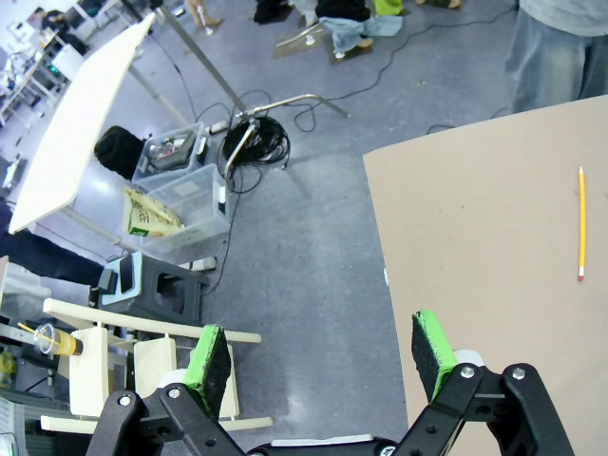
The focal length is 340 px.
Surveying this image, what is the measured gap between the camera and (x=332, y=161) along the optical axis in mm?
1708

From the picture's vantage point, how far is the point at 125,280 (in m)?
1.303

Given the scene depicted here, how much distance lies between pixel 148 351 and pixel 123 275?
0.348 m

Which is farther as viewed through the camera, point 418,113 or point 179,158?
point 179,158

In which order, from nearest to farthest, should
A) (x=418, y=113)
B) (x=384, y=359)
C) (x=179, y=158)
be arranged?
(x=384, y=359) → (x=418, y=113) → (x=179, y=158)

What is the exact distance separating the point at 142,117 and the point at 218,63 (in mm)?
831

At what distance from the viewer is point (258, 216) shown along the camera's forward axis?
1755 mm

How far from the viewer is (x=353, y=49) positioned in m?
1.998

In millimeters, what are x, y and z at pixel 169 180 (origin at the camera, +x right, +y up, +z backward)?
(-810, 318, -1962)

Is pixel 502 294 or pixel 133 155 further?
pixel 133 155

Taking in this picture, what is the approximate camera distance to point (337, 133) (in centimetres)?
176.9

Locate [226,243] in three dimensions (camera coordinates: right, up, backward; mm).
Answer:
(-402, -58, -1767)

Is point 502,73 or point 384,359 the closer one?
point 384,359

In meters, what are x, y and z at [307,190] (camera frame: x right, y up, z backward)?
(0.018, 0.209, -1.701)

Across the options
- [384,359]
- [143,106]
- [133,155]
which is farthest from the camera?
[143,106]

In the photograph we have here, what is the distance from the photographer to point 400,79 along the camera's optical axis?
5.776ft

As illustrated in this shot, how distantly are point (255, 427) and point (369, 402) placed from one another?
1.527 feet

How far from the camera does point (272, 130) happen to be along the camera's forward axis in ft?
6.362

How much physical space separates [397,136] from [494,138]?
1.192 metres

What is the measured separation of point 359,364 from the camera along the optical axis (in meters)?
1.290

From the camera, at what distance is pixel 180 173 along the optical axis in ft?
6.240

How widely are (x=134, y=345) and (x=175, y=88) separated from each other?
7.693ft

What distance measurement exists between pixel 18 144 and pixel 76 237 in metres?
3.789
